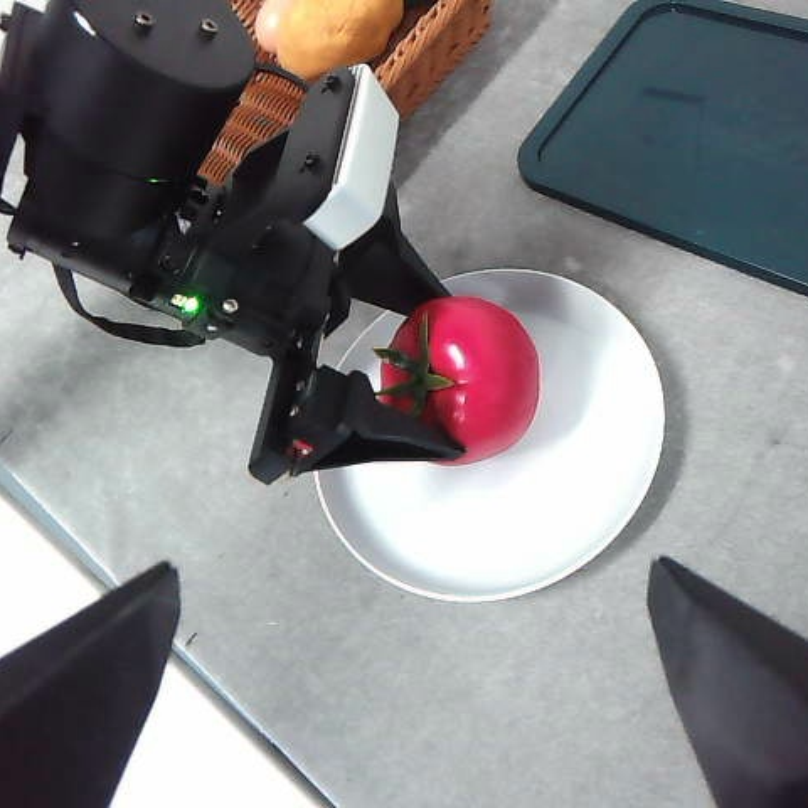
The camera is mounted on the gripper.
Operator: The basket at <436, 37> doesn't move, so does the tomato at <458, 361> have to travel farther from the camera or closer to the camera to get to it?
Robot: farther
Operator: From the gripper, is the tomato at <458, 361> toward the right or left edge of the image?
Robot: right
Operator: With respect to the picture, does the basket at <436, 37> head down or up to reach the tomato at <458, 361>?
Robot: down
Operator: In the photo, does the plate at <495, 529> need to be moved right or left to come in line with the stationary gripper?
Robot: left
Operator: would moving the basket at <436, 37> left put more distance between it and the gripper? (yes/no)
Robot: no
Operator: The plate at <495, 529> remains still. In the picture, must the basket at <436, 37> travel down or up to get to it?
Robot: down
